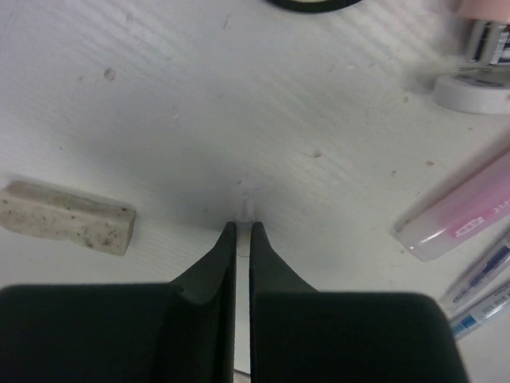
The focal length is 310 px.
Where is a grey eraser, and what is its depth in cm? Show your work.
Location: (68, 216)
Edges: (59, 239), (71, 190)
Size in the image = √((71 − 59)² + (239 − 190)²) = 50 px
Actual size ≈ 2.3 cm
Distance = focal length × actual size ÷ size in the image = 310 × 2.3 ÷ 50 = 14.3 cm
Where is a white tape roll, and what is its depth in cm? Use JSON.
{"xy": [470, 92], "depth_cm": 9.7}
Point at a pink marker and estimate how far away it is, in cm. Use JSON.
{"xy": [462, 215], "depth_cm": 13.4}
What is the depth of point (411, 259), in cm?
16.5
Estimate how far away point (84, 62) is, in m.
0.109
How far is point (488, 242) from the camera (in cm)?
16.0
